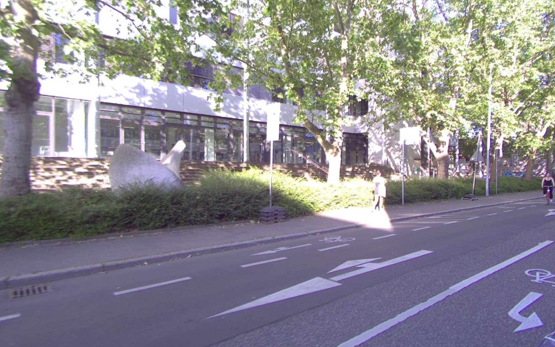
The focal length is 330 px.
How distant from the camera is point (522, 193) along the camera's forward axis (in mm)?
23691

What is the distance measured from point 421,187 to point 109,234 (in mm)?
14812

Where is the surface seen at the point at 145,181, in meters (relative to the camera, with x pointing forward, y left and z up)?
(8.81, 3.43, -0.20)

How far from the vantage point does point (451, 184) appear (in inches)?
723

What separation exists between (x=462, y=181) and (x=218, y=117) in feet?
64.5

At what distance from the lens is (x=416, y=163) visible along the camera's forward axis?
103 ft

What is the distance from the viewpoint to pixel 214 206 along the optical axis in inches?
364

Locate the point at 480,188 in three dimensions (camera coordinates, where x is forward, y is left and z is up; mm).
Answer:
(21175, -13168, -933)

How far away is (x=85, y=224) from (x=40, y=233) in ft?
2.61

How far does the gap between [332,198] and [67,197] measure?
8.22m

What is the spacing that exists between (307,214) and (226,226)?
129 inches

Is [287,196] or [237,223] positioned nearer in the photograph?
[237,223]

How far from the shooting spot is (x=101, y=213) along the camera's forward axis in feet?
25.3

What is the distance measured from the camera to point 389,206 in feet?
47.3

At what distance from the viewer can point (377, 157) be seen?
103 feet

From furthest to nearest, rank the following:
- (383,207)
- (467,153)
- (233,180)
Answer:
(467,153) > (383,207) > (233,180)

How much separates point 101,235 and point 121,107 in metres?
19.3

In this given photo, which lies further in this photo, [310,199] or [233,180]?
[310,199]

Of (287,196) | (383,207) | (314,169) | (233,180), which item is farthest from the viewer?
(314,169)

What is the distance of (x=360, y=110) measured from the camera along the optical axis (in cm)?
3530

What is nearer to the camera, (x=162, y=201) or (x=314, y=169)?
(x=162, y=201)

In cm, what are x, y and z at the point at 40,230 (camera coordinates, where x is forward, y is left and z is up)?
(697, 482, -112)

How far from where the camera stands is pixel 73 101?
63.3 feet
